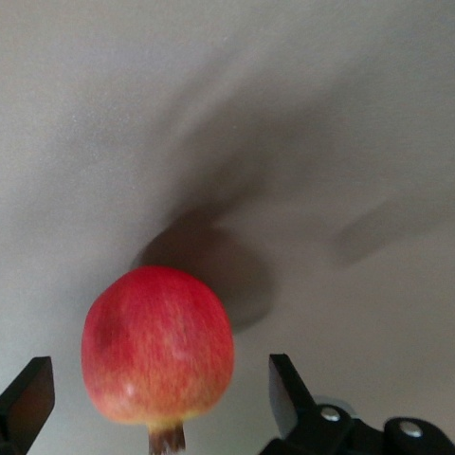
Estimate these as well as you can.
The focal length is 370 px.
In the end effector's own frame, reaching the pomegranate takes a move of 0.1cm to the left, 1.0cm up and 1.0cm back.
